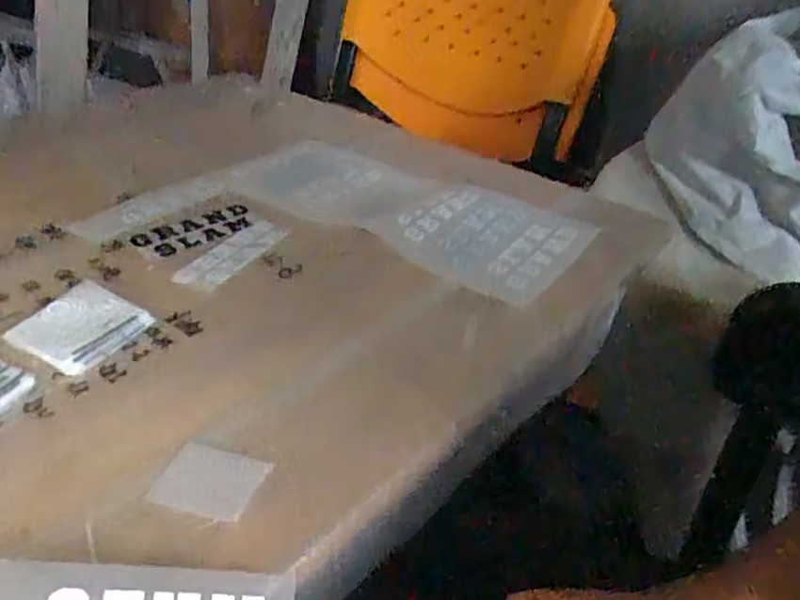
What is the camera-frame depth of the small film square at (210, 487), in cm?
27.7
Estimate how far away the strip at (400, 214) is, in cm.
49.2
